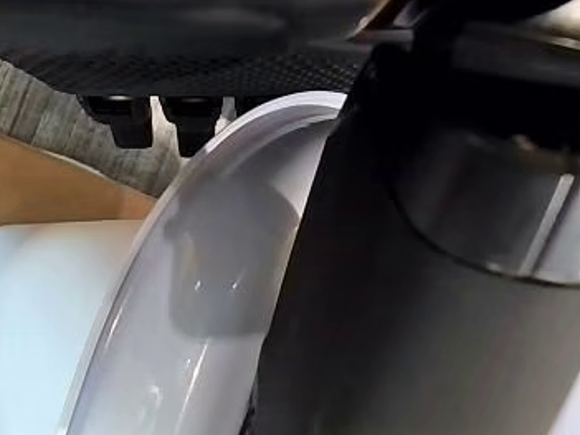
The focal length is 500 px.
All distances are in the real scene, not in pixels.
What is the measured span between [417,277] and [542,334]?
17 mm

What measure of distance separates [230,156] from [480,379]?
0.07 m

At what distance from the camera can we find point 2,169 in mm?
350

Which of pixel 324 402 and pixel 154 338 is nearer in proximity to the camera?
pixel 324 402

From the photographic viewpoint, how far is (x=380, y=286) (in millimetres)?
66

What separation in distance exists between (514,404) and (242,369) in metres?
0.06

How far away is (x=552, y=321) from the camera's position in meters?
0.07

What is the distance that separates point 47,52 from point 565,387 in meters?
0.08

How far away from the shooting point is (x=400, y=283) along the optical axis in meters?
0.07

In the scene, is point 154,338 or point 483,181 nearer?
point 483,181

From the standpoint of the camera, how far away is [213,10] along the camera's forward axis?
0.173 ft

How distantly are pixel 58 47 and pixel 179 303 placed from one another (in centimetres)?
6.5

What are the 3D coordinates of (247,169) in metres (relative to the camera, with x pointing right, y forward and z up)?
(-0.010, 0.120, 0.012)

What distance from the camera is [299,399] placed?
7.8 cm

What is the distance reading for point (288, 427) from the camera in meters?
0.08

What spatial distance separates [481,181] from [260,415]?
54 mm

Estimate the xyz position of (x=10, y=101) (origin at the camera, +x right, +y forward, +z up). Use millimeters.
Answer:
(-277, 466, 115)

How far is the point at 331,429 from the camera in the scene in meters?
0.07

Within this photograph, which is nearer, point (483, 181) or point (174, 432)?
point (483, 181)

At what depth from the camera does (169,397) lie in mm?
109

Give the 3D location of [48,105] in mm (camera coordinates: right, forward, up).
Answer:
(-250, 490, 116)
